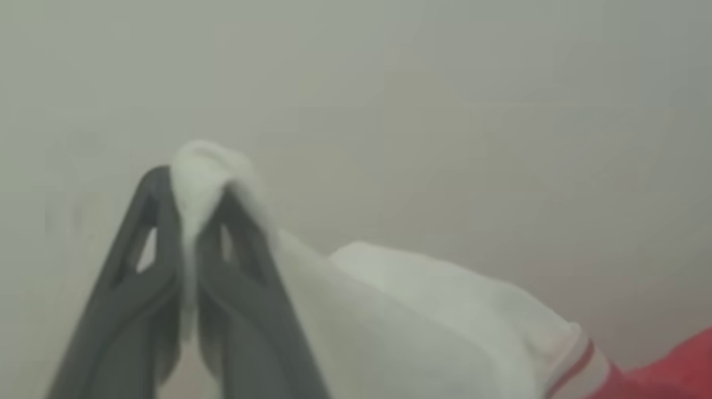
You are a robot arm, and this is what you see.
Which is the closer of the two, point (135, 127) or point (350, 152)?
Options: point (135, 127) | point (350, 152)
point (135, 127)
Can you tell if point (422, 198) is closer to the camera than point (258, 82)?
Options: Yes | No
No
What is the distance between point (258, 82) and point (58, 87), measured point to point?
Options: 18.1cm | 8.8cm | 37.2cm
8.8cm
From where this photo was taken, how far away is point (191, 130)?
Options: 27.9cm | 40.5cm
27.9cm
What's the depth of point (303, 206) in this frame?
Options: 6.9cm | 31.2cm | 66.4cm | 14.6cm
31.2cm
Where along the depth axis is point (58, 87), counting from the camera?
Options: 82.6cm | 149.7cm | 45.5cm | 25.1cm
25.1cm
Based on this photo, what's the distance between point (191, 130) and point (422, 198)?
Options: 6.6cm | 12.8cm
12.8cm
